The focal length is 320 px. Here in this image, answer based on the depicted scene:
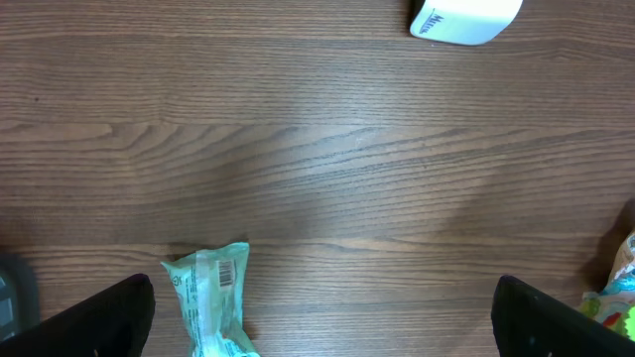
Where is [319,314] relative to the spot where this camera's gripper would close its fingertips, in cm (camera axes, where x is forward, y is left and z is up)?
(25.7, -0.2, -11.4)

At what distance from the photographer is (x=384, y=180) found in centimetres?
35.1

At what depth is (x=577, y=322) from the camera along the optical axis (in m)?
0.067

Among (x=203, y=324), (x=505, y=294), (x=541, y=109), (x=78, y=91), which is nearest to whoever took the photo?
(x=505, y=294)

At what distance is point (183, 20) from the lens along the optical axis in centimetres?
32.5

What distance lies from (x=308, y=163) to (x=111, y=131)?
20.2 cm

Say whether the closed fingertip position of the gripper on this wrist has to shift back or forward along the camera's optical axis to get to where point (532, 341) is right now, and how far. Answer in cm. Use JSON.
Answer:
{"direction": "back", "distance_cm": 2.3}

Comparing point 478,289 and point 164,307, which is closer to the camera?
point 164,307

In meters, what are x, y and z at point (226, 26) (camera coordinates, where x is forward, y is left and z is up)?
(0.329, 0.095, 0.158)

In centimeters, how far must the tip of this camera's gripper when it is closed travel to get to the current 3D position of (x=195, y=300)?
24.8

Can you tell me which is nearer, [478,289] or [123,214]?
[123,214]

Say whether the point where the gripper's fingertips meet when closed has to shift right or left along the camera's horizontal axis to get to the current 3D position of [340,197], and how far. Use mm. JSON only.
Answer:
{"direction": "right", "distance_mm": 24}

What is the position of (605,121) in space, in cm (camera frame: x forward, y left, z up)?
(37.0, -33.3, 6.8)

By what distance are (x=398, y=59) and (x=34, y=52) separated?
367 millimetres

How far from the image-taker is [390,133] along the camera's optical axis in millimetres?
349

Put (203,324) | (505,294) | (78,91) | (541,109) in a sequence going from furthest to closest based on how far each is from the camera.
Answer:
1. (541,109)
2. (78,91)
3. (203,324)
4. (505,294)

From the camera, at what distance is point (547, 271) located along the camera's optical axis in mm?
373

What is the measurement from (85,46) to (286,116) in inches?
8.28

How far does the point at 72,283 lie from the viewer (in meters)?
0.327

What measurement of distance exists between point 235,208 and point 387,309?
7.91 inches

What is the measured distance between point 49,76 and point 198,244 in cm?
22.2

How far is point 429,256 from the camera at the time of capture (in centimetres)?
35.9

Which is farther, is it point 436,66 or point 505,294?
point 436,66

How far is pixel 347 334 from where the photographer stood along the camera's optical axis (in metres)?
0.356

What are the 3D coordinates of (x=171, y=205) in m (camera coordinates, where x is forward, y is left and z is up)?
(0.332, 0.153, -0.027)

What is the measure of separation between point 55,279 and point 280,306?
23.2cm

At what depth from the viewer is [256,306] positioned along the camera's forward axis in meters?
0.345
